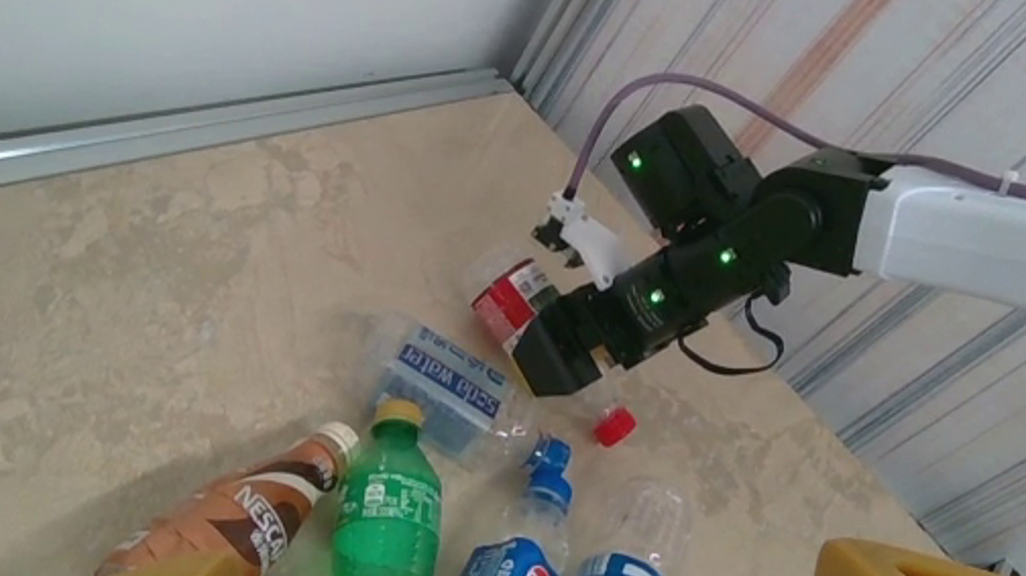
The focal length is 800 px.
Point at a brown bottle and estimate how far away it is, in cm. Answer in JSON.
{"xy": [237, 524], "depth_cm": 40.0}
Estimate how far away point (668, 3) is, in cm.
83.8
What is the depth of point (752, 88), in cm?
80.9
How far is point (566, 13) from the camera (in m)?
0.909
